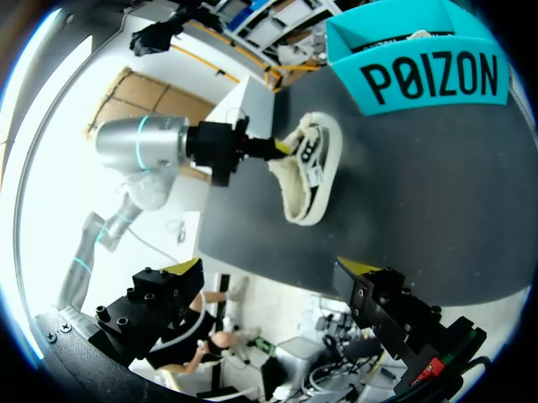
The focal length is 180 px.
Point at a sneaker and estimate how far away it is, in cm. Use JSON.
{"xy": [305, 174], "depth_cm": 31.2}
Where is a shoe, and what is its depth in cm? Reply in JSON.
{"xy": [236, 293], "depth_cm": 147.6}
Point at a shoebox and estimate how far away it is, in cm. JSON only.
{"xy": [391, 71], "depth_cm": 18.6}
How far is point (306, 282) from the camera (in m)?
0.33
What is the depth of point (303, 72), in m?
1.77
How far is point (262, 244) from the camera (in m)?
0.45
